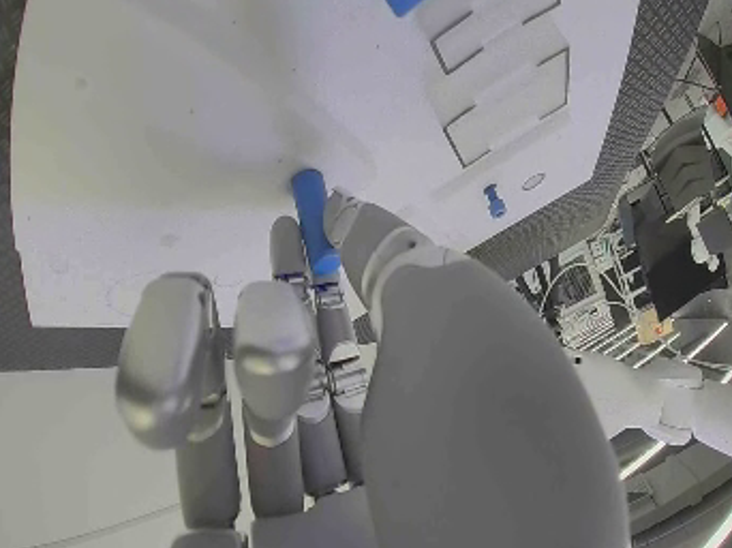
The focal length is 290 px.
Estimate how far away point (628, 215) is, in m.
1.441
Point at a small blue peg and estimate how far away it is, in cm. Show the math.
Pixel: (313, 219)
Endpoints: (304, 169), (327, 276)
Apparent size = sqrt((327 - 304)**2 + (276 - 169)**2) = 109 px
True size ~ 4.8 cm
Depth = focal length * true size / apparent size = 290 * 4.8 / 109 = 12.8 cm
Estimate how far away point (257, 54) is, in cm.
8.1
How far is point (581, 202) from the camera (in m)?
0.348
